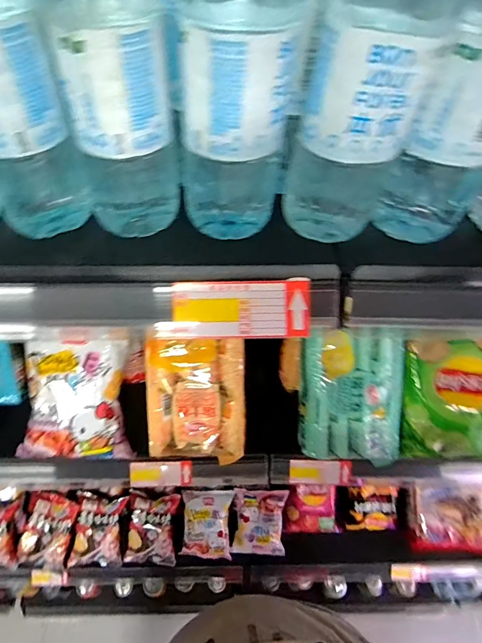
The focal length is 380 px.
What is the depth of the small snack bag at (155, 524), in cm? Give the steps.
Edges: (144, 493), (139, 564)
Real size ≈ 18.4 cm
Size in the image = √((144 − 139)² + (564 − 493)²) = 71 px
Depth = focal length × real size / size in the image = 380 × 18.4 / 71 = 98.5 cm
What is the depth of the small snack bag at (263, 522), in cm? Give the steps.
Edges: (259, 490), (259, 555)
Real size ≈ 16.9 cm
Size in the image = 555 − 490 = 65 px
Depth = focal length × real size / size in the image = 380 × 16.9 / 65 = 98.8 cm
